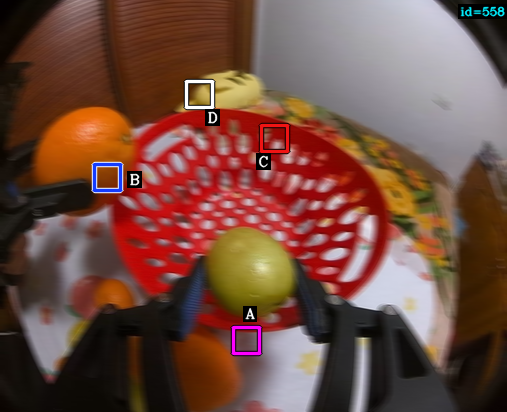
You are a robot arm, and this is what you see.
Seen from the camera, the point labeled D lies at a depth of 0.789 m.
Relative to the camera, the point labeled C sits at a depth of 0.241 m.
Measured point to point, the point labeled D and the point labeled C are 0.762 m apart.
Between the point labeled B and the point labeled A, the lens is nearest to the point labeled B.
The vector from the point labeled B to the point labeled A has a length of 0.181 m.
